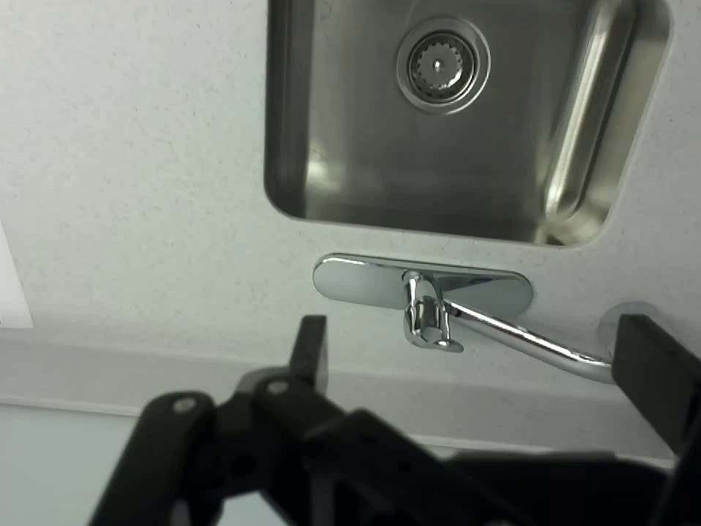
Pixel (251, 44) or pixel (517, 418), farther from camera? pixel (517, 418)
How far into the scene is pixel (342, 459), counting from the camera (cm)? It's 8.8 centimetres away.
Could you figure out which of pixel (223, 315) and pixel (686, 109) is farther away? Pixel (223, 315) is deeper.
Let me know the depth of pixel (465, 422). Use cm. That's 62.2 centimetres.
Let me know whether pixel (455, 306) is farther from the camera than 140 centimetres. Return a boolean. false
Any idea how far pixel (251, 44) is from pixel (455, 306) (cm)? It comes to 32.9 centimetres.
